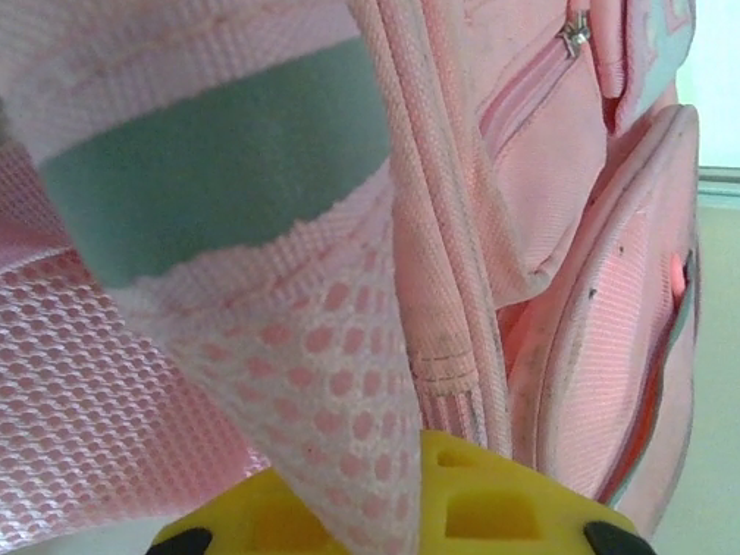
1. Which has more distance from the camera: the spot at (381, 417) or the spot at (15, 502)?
the spot at (15, 502)
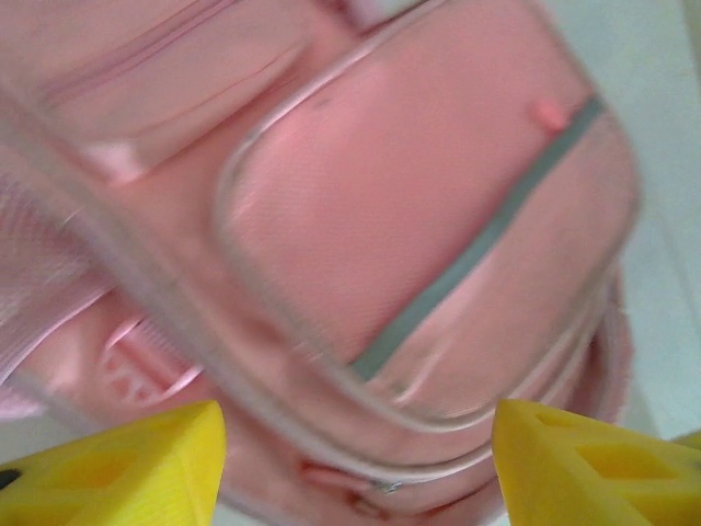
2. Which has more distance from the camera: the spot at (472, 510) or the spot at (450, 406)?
the spot at (472, 510)
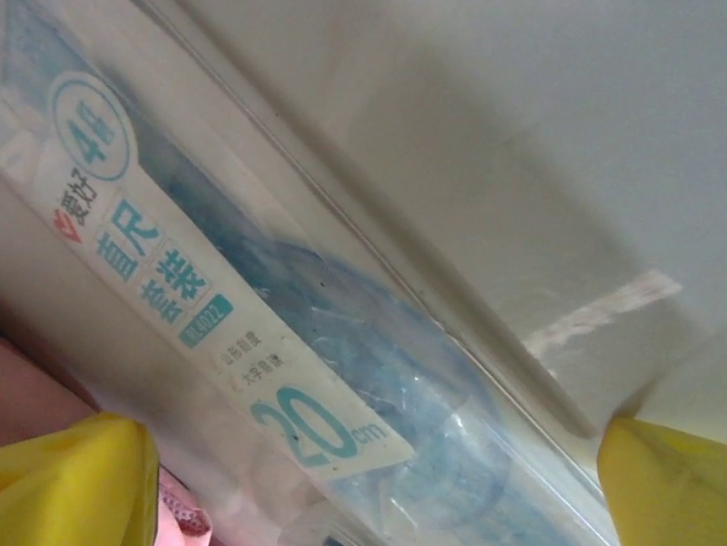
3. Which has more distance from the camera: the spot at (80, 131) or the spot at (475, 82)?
the spot at (80, 131)
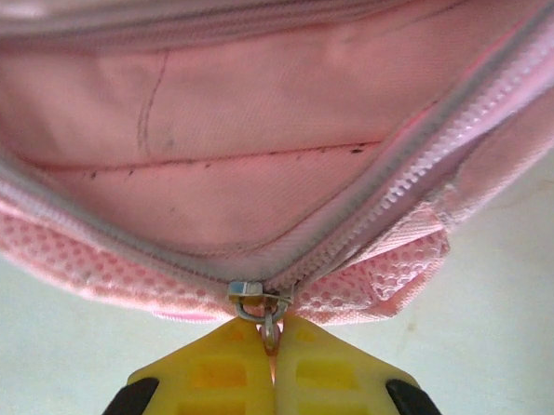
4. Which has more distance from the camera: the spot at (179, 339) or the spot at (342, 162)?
the spot at (179, 339)
